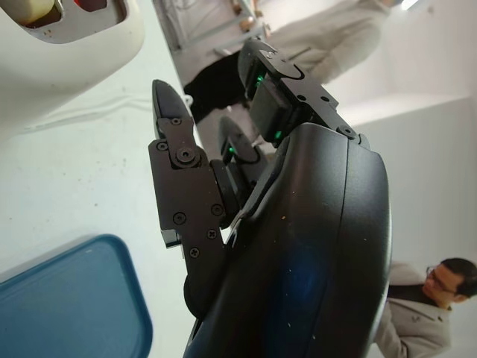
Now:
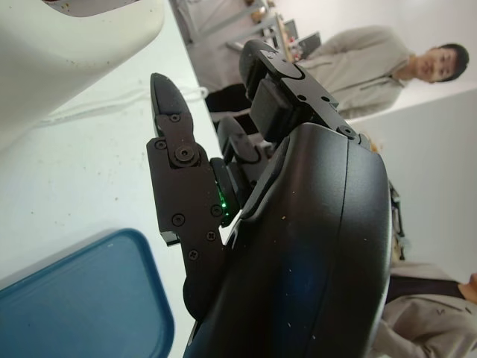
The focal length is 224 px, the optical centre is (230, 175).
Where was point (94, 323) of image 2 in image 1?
[71, 328]
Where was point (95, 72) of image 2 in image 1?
[74, 92]
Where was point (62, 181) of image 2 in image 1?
[42, 187]
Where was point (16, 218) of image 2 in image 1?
out of view
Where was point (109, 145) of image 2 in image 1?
[91, 152]
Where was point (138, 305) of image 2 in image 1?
[116, 310]
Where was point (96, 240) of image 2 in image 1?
[74, 246]
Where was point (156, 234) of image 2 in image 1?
[136, 240]
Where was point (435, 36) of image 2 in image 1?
[413, 51]
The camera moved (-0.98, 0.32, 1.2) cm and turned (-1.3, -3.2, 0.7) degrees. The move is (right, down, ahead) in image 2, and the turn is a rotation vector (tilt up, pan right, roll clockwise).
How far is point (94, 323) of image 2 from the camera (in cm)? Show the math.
Same point in image 1: (71, 328)
Lens distortion: small
Corrected for the turn = (71, 328) rotated by (1.3, 3.2, -0.7) degrees = (93, 317)
Parallax in y = 317 - 323 = -6 px, too small to triangulate
Depth ≈ 21.5 cm
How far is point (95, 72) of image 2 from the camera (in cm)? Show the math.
Same point in image 1: (74, 92)
Lens distortion: small
Corrected for the turn = (74, 92) rotated by (1.3, 3.2, -0.7) degrees = (90, 91)
Parallax in y = 91 - 72 = 19 px
Pixels from centre = 91 - 175 = -84 px
Depth = (focal length · move down - pixels from centre · move ahead) / parallax = (224 · 0.32 - (-84) · 1.2) / 19 = (71.68 - (-100.8)) / 19 = 172.48 / 19 = 9.1 cm
